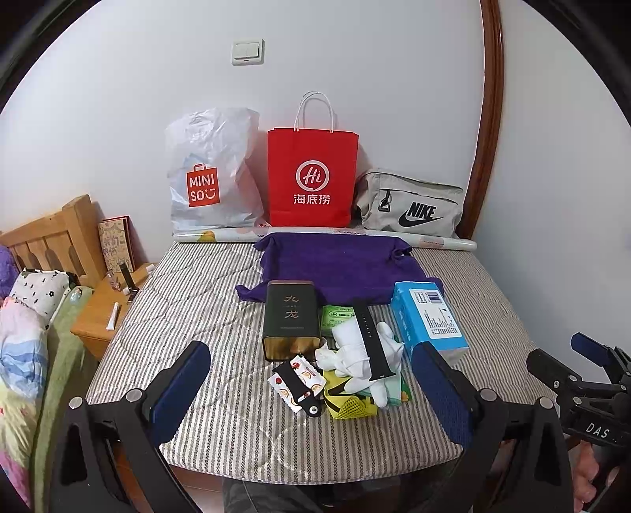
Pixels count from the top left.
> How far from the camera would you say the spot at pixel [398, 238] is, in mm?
601 mm
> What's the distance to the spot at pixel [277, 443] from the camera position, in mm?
248 mm
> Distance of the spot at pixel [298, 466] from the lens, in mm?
225 mm
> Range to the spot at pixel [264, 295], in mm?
421 mm
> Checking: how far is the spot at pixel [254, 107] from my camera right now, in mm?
554 mm
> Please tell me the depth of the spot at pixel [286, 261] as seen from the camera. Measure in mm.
544 mm
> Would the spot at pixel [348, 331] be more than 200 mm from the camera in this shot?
Yes
